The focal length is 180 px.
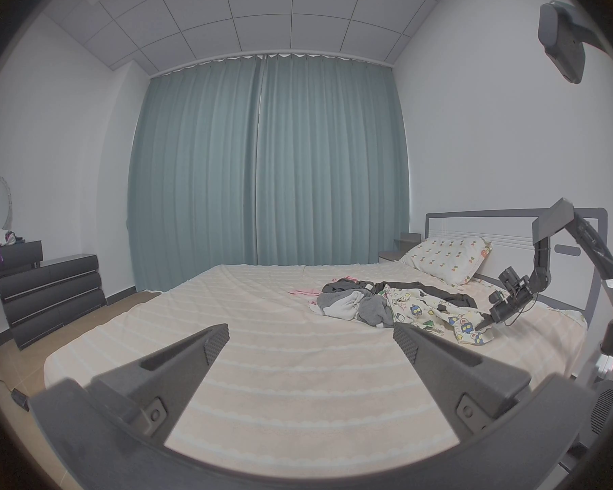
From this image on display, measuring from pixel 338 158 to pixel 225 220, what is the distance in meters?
1.31

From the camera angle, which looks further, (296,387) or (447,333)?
(447,333)

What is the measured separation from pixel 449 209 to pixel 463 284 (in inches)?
27.94

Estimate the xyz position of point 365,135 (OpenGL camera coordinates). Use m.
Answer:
(0.646, 1.193, -1.658)

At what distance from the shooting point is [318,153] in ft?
5.43

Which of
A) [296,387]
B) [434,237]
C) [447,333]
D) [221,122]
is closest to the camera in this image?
[296,387]

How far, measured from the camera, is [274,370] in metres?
0.38

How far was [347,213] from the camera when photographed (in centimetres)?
175.1

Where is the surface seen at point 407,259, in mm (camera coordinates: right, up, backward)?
(827, -127, -1311)

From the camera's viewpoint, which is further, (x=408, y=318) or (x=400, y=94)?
(x=400, y=94)

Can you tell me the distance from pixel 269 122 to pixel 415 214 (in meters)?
1.82

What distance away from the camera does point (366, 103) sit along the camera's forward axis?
1.60 m

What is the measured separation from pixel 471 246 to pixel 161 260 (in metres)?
2.85

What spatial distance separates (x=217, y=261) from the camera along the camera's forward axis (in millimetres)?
1718

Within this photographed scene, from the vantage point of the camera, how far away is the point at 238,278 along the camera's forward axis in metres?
1.14

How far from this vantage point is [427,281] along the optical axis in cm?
91.2

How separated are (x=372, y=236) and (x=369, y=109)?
1.48 meters

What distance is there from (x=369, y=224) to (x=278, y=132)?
1359mm

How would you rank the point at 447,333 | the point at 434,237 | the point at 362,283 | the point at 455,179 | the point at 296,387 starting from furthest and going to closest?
the point at 434,237
the point at 455,179
the point at 362,283
the point at 447,333
the point at 296,387

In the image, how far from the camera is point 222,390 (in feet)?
0.98

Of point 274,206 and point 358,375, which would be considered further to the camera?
point 274,206

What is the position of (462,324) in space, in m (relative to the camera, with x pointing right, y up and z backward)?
(0.522, -0.274, -0.437)

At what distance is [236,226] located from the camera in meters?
1.68
